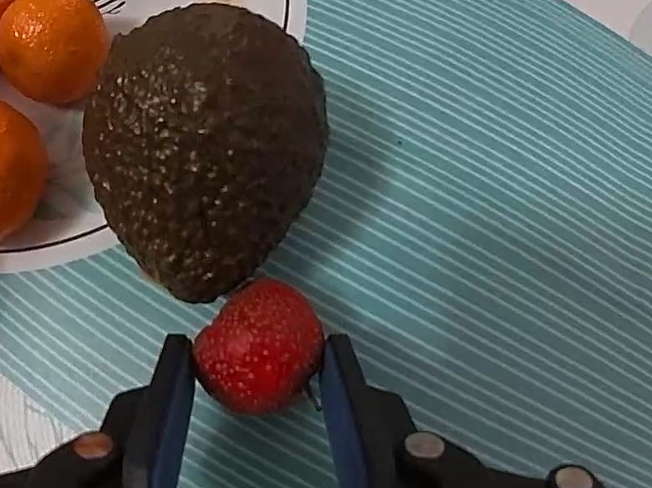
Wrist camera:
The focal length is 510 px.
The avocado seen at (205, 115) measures 6 cm across.
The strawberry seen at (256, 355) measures 3 cm across.
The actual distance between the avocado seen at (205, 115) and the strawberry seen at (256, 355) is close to 5 cm.
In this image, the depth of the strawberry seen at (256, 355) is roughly 11 cm.
